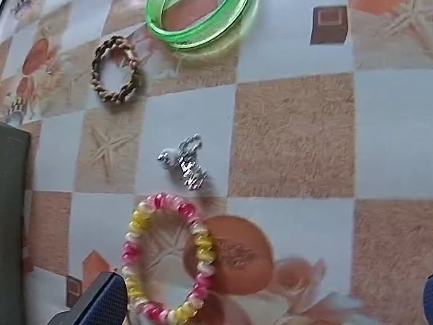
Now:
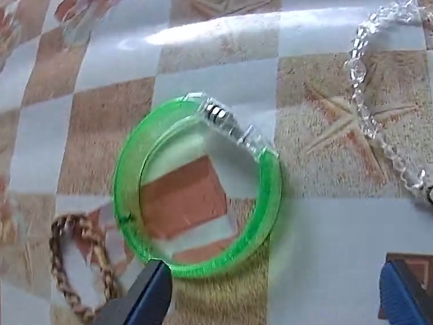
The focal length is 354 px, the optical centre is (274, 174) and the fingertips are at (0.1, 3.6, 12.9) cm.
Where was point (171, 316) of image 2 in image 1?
[175, 78]
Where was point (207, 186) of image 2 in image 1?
out of view
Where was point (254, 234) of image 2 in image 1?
[230, 7]
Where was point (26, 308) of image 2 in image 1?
[63, 125]
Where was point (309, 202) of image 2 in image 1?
out of view
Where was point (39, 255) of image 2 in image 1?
[81, 81]
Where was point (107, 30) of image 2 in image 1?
out of view
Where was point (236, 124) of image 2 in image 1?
out of view
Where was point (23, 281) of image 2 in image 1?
[64, 107]
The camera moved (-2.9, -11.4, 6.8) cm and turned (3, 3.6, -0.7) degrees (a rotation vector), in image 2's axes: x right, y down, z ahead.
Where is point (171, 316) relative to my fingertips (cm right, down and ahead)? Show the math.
Same point in image 1: (175, 78)
Lens distortion: too large to triangulate
Estimated depth: about 14.4 cm
Right of the camera: about -4.6 cm
Down from the camera: about 6.3 cm
From the fingertips = (right, down, depth) - fingertips = (-4.6, 6.3, 14.4) - (0.1, 3.6, 12.9) = (-4.7, 2.7, 1.5) cm
If I closed now, would that point be between the fingertips? no
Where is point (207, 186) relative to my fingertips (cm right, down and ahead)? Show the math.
Same point in image 1: out of view, so can't triangulate
Estimated depth: about 15.1 cm
Right of the camera = (x - centre x) * depth / focal length = (207 - 274) * 15.1 / 354 = -2.9 cm
Down from the camera = (y - centre y) * depth / focal length = (186 - 174) * 15.1 / 354 = 0.5 cm
From the fingertips = (right, down, depth) - fingertips = (-2.9, 0.5, 15.1) - (0.1, 3.6, 12.9) = (-3.0, -3.1, 2.2) cm
If I closed now, would that point be between the fingertips? no
